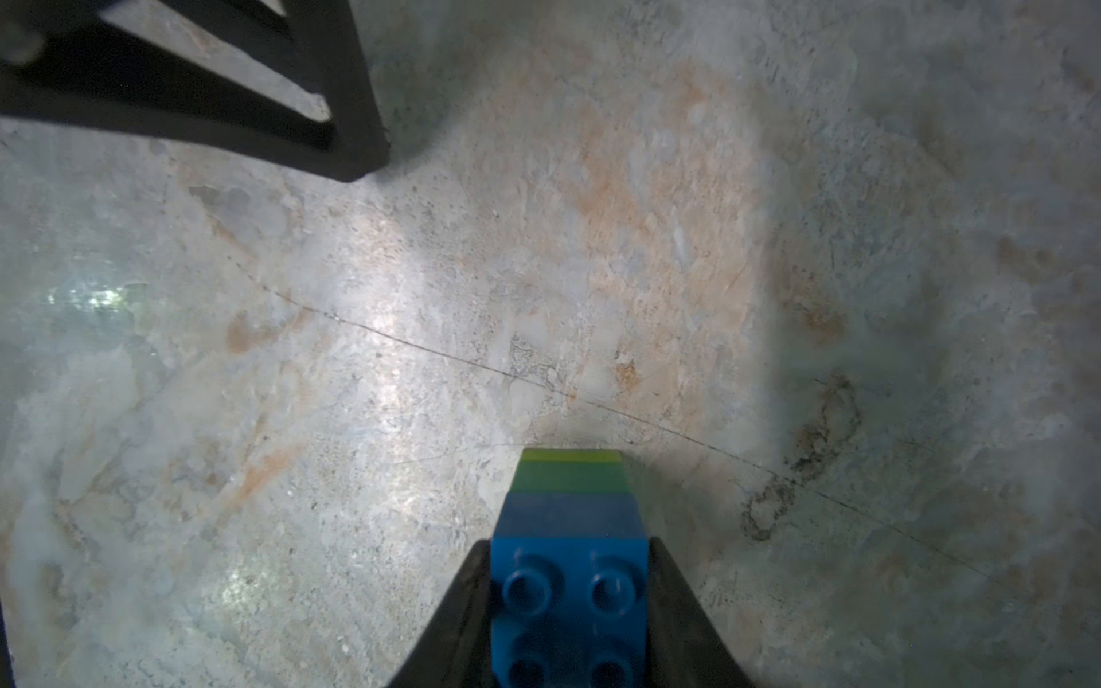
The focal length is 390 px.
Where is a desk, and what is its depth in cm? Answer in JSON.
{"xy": [417, 299], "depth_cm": 11.7}
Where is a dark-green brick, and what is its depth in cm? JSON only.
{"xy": [572, 477], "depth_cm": 10.6}
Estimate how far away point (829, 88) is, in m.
0.111
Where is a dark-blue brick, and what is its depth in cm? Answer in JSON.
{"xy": [569, 594], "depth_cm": 7.9}
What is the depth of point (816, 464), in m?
0.120
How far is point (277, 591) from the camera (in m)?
0.128
